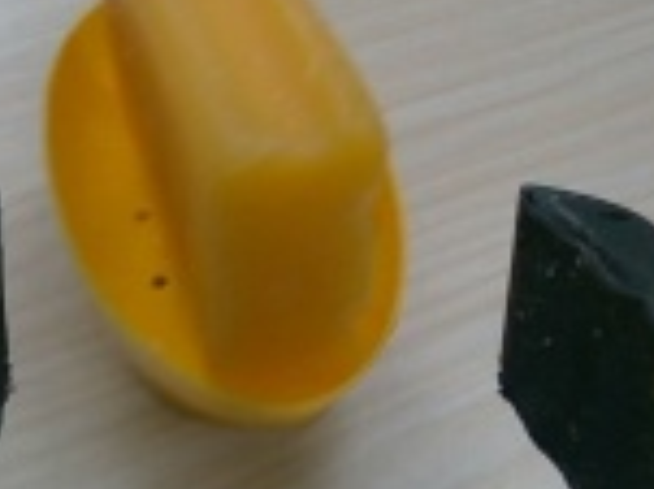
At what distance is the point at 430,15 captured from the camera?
344 millimetres

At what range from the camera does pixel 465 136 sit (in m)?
0.309

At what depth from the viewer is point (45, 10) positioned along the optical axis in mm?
317

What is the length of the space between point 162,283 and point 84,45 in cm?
6.7

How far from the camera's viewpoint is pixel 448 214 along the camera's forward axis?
0.287 m

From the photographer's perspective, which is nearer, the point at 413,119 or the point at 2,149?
the point at 2,149

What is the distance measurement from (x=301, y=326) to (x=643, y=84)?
207mm

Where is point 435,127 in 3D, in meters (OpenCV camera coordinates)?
(0.034, -0.038, 0.309)

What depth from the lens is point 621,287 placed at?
8.7cm

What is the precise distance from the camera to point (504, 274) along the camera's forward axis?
0.909ft

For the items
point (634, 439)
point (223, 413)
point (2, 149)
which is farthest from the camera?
point (2, 149)

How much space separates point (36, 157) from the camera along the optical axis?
276 mm

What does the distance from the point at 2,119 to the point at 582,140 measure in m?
0.185

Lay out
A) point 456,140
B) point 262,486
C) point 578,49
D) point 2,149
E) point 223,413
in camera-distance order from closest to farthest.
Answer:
point 223,413
point 262,486
point 2,149
point 456,140
point 578,49

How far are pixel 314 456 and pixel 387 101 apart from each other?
128 mm

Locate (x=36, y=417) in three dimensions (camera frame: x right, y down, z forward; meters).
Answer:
(-0.072, 0.043, 0.227)

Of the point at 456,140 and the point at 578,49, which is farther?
the point at 578,49

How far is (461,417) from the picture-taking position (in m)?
0.247

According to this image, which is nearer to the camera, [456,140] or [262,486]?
[262,486]

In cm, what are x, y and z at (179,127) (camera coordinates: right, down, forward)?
(-2.6, -2.0, 15.9)

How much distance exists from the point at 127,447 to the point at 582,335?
0.516 ft

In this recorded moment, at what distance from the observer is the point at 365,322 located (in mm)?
191

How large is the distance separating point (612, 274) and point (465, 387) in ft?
0.549
